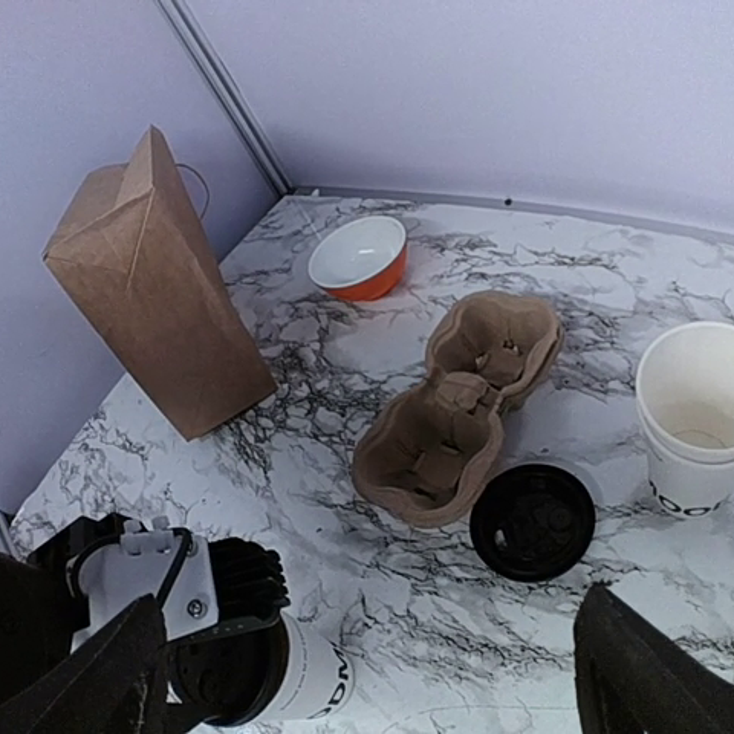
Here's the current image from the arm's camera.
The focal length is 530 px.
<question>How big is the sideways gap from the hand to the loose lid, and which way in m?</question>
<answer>right 0.124 m</answer>
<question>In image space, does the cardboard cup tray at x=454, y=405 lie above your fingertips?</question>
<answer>yes</answer>
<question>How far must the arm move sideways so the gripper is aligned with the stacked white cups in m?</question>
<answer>right 0.219 m</answer>
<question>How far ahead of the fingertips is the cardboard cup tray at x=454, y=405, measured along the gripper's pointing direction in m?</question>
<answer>0.279 m</answer>
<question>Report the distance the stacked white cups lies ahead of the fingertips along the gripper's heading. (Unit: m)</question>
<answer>0.185 m</answer>
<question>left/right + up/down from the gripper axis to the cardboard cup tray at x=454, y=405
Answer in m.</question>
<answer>right 0.068 m, down 0.115 m</answer>
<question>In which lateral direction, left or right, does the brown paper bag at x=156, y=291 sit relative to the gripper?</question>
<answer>left</answer>
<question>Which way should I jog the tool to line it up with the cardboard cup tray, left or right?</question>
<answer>right</answer>
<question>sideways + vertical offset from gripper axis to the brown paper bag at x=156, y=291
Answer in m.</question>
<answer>left 0.187 m, down 0.051 m</answer>
